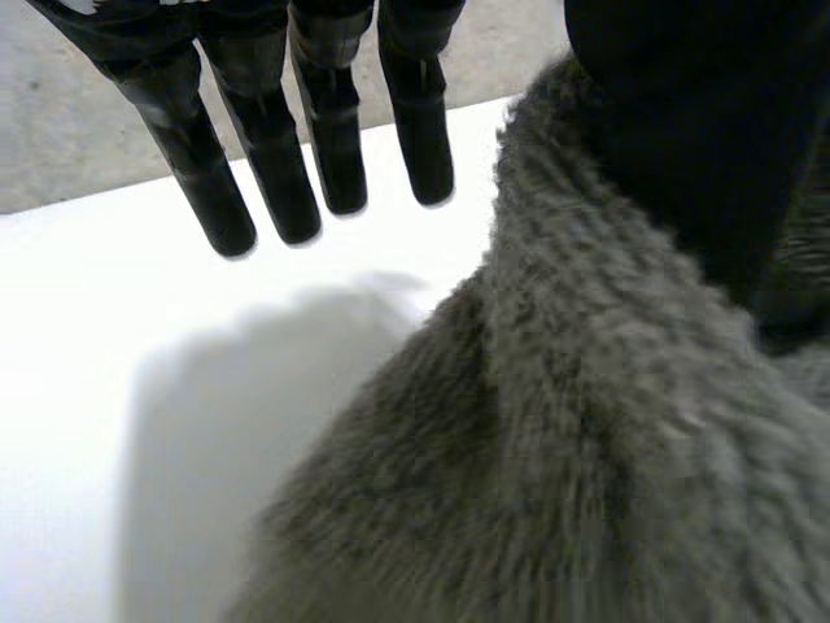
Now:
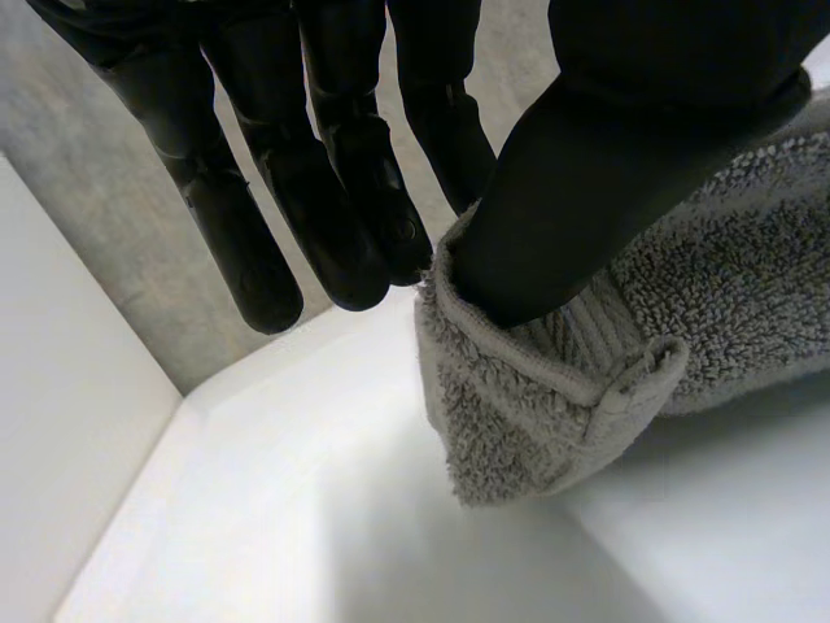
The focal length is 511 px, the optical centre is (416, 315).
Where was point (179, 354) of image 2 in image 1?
out of view
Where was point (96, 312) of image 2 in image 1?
out of view
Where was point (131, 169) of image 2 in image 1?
out of view
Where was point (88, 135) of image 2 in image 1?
out of view
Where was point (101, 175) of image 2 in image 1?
out of view
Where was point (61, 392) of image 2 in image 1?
out of view
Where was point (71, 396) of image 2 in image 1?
out of view
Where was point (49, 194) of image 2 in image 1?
out of view
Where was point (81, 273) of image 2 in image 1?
out of view
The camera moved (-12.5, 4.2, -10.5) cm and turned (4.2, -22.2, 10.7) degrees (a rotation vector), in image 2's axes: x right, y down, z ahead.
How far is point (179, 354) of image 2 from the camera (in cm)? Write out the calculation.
Match in image 1: out of view, so can't triangulate
Depth by eye: about 65.7 cm
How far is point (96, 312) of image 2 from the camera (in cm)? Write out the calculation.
Match in image 1: out of view, so can't triangulate
Depth by eye: about 56.9 cm
